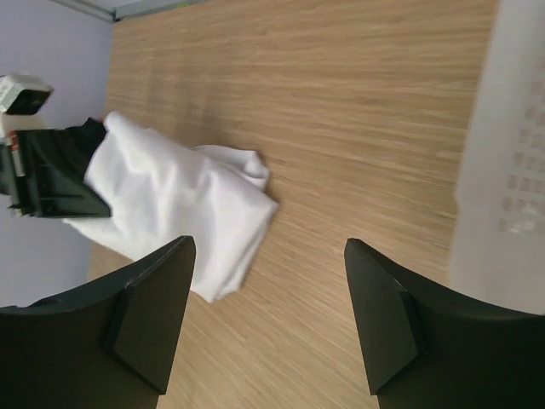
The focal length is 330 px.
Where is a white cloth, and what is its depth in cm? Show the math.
Pixel: (167, 191)
Opposite edges: (91, 161), (261, 240)
Size in pixels = sqrt((261 - 91)^2 + (240 - 161)^2) = 187 px
Real size: about 21.8 cm
Distance from the camera = focal length * real size / size in pixels = 330 * 21.8 / 187 = 38.5 cm
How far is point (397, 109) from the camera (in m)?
0.28
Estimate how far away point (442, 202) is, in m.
0.25
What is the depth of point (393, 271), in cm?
10.1
